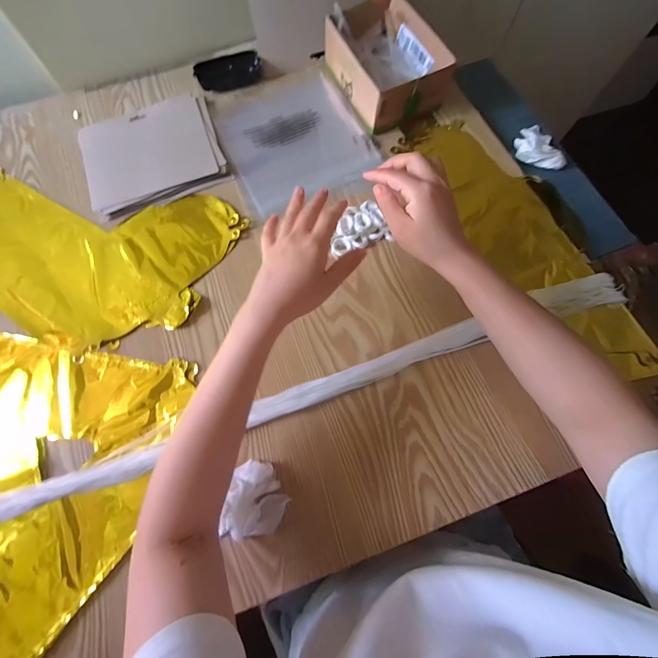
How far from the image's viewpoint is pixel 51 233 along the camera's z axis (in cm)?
45.5

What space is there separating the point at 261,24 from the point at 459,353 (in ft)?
1.920

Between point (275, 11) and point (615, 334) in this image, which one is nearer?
point (615, 334)

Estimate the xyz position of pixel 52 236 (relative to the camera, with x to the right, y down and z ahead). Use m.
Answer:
(-0.410, -0.137, 0.454)

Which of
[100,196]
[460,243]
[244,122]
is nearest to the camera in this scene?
[460,243]

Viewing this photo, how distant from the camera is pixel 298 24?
0.516 m

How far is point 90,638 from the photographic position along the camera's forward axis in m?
0.325

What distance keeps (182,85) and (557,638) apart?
0.818 meters

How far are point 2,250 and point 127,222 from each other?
0.179 m

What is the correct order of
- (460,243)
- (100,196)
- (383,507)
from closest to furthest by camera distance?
1. (460,243)
2. (383,507)
3. (100,196)

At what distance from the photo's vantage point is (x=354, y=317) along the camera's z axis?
422 millimetres

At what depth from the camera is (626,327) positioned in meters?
0.422

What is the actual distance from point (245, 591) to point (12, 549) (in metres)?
0.259

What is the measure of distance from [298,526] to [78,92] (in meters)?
0.765

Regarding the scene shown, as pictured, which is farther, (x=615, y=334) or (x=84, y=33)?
(x=84, y=33)

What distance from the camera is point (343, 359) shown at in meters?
0.407

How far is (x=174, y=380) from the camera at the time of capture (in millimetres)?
392

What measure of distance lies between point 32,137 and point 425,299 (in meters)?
0.688

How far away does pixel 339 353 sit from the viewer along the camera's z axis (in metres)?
0.410

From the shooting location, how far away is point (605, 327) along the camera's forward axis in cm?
42.2

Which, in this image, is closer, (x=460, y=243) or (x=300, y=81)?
(x=460, y=243)

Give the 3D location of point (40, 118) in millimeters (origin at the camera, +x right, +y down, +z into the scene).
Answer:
(-490, -357, 512)

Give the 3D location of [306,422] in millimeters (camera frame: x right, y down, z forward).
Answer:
(-28, 108, 387)
